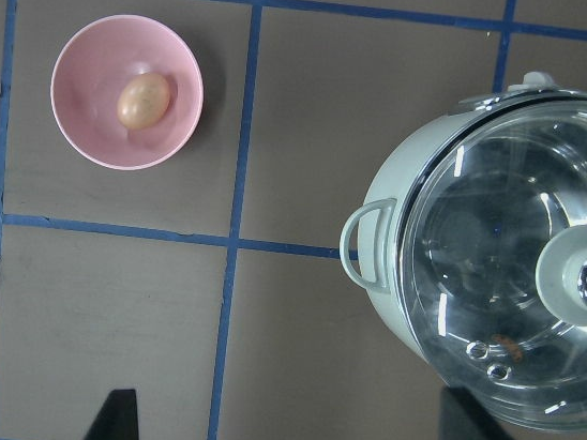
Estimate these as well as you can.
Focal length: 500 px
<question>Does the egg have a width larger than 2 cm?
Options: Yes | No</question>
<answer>Yes</answer>
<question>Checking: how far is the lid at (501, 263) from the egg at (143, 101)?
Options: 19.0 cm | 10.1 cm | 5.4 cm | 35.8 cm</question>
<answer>35.8 cm</answer>
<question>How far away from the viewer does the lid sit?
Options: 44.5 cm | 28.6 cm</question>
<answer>44.5 cm</answer>
